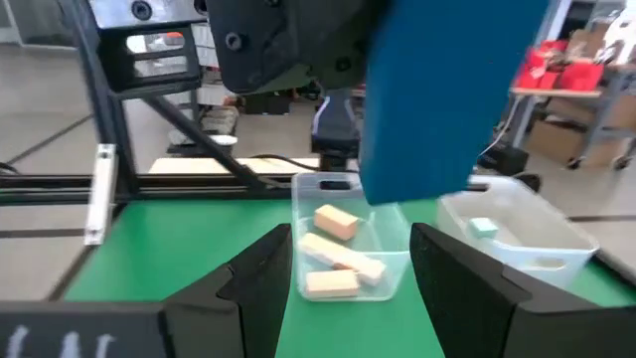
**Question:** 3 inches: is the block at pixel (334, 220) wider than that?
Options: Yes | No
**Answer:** No

